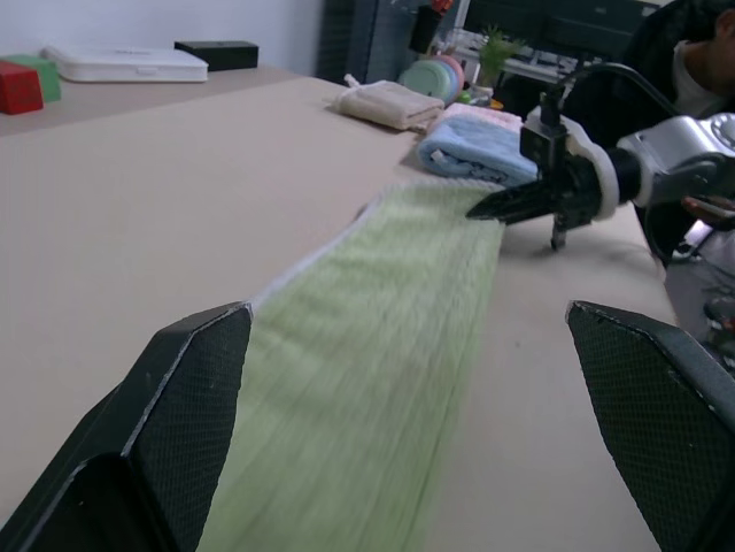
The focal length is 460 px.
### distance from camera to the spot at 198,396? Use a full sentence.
In camera coordinates, the spot at 198,396 has a depth of 73 millimetres.

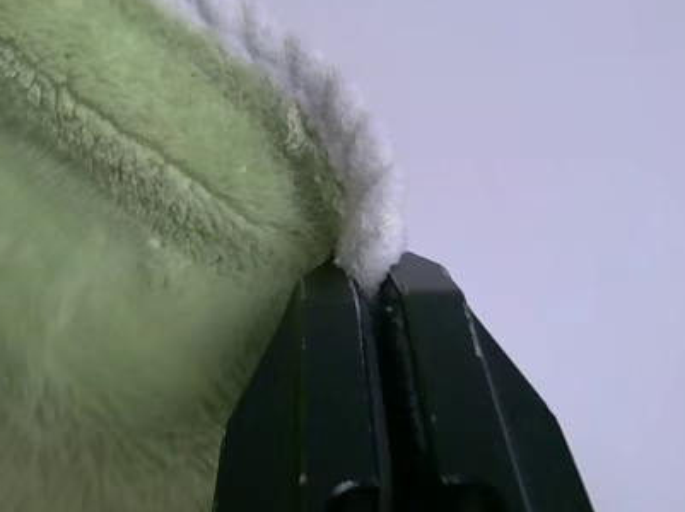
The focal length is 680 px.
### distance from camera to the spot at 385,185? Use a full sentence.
In camera coordinates, the spot at 385,185 has a depth of 85 millimetres.

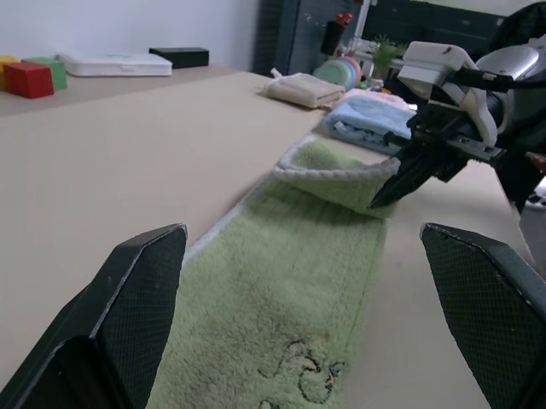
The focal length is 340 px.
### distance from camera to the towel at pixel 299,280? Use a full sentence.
In camera coordinates, the towel at pixel 299,280 has a depth of 218 millimetres.

